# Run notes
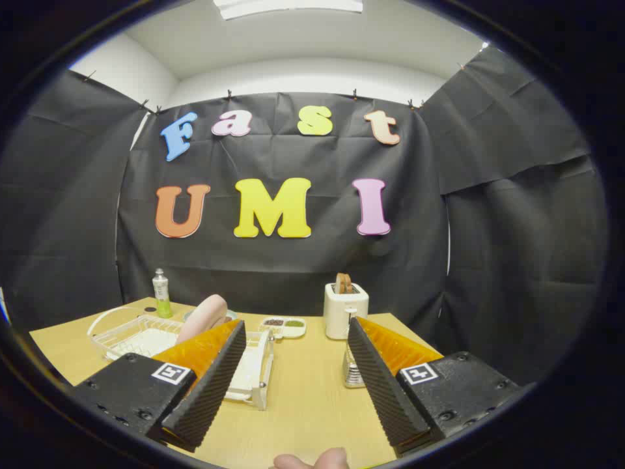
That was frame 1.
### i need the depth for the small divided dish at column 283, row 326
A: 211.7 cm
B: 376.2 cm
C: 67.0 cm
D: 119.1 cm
C

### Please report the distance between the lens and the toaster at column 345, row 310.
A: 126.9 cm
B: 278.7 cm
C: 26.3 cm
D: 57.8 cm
D

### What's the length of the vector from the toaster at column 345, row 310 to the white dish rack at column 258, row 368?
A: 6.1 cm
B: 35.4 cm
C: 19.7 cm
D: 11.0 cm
B

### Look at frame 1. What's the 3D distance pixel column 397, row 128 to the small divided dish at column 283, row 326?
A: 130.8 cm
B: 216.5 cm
A

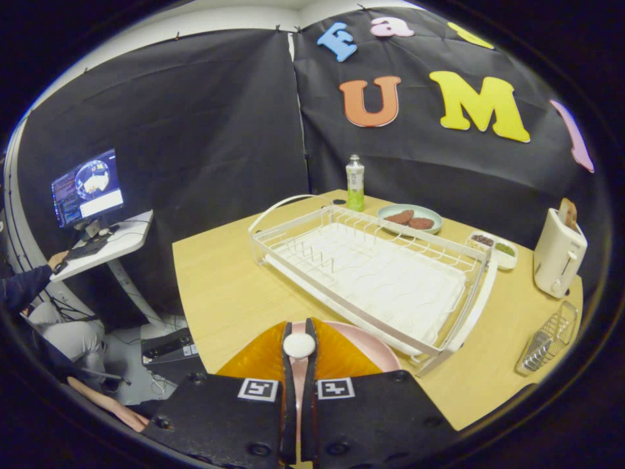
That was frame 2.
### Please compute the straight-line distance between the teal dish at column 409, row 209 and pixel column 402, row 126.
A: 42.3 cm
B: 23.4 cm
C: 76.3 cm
A

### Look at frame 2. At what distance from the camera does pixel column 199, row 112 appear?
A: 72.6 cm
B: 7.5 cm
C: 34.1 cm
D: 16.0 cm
A

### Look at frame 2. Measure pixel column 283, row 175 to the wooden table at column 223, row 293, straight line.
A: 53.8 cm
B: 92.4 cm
B

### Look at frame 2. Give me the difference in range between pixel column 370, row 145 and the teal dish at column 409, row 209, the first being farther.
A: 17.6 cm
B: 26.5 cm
A

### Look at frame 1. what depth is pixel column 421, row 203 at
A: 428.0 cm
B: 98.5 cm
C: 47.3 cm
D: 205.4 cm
B

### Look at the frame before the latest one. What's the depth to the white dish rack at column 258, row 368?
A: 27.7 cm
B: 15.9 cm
A

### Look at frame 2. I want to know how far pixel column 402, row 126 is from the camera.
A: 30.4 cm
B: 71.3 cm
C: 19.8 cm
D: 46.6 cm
B

